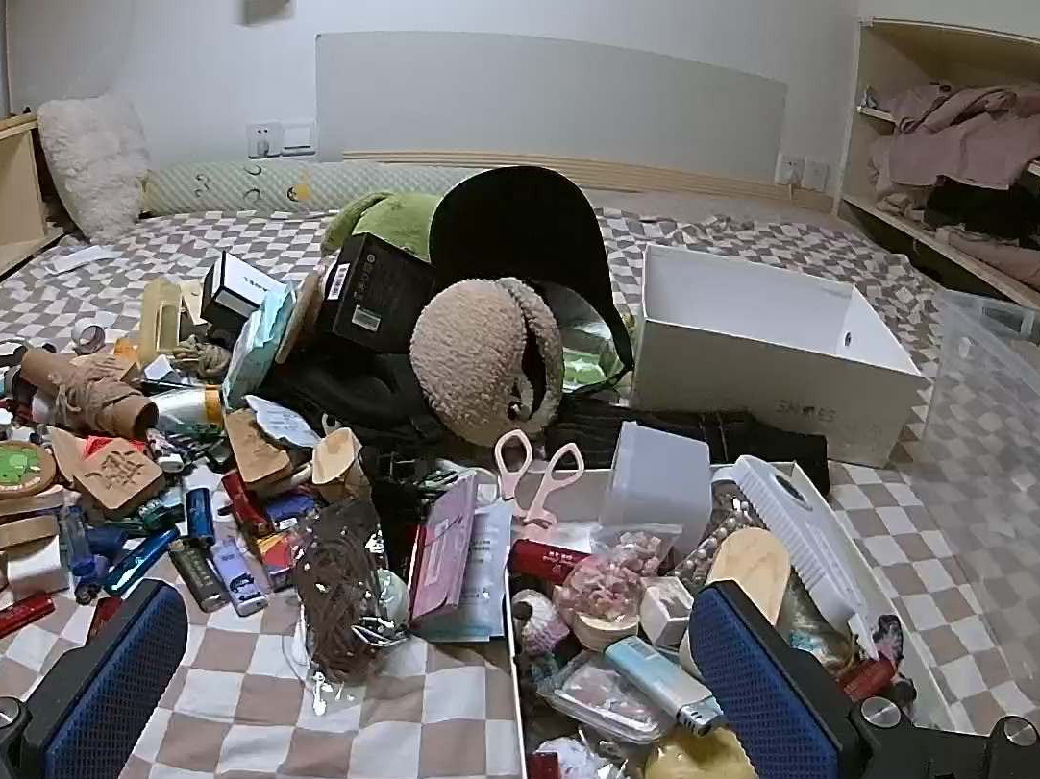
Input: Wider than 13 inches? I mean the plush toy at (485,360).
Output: no
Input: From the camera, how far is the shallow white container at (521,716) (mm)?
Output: about 282 millimeters
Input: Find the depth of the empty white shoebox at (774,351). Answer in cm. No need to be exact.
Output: about 49 centimeters
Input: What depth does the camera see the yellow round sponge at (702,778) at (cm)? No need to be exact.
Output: about 22 centimeters
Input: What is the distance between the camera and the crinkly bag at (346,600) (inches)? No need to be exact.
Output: about 15 inches
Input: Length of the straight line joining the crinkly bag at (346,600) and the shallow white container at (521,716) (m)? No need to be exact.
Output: about 0.14 meters
